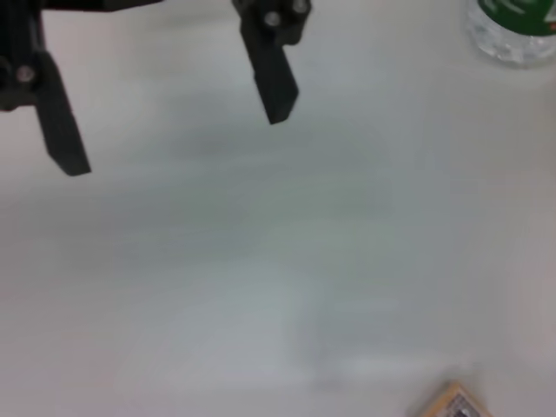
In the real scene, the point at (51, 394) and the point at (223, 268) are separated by 3.8 inches, point to point.
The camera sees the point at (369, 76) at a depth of 11.7 inches.
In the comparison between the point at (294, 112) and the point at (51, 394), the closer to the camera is the point at (51, 394).
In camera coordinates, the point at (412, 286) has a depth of 10.0 inches.
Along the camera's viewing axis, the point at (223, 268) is 10.2 inches out.
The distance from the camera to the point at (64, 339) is 9.9 inches.
